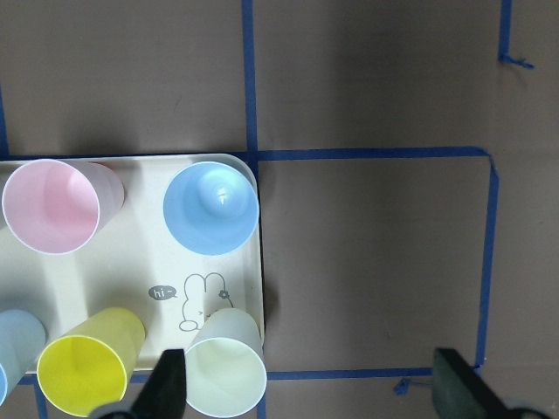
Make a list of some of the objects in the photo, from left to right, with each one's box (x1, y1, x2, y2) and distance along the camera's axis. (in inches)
- white tray: [0, 154, 264, 370], 16.1 in
- blue cup: [0, 310, 46, 405], 15.0 in
- pink cup: [2, 159, 124, 254], 14.1 in
- yellow cup: [38, 307, 145, 417], 15.4 in
- blue cup: [163, 161, 259, 256], 15.7 in
- white cup: [185, 308, 267, 418], 15.8 in

